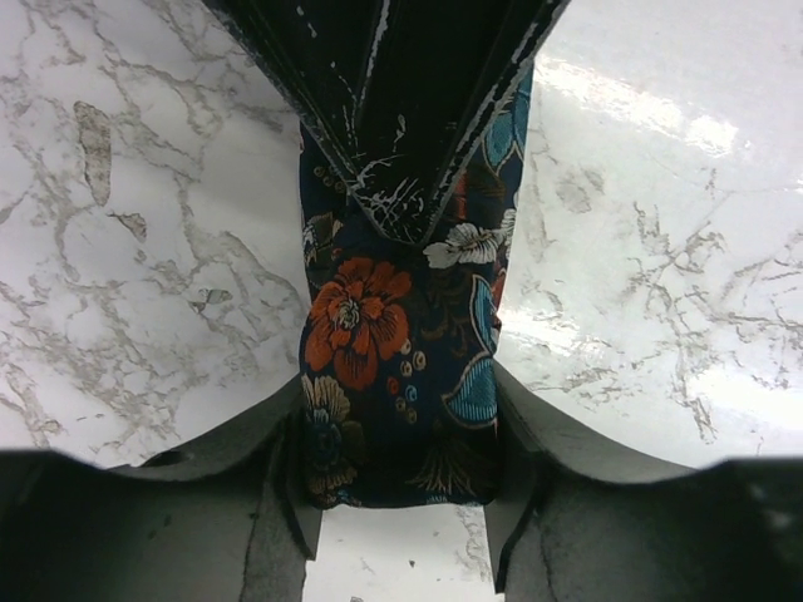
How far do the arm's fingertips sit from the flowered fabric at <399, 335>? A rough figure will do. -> 2 in.
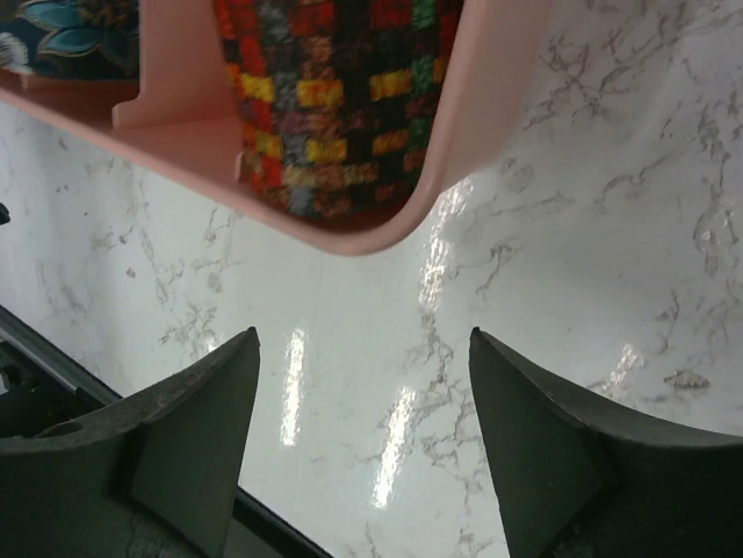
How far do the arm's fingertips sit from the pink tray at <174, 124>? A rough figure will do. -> 4 in.
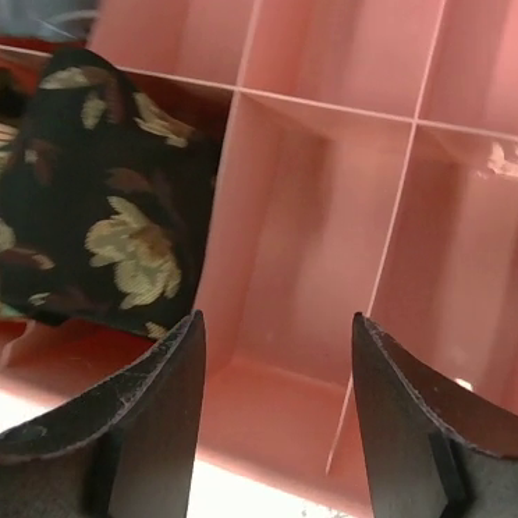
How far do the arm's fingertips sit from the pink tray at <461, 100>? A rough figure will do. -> 6 in.
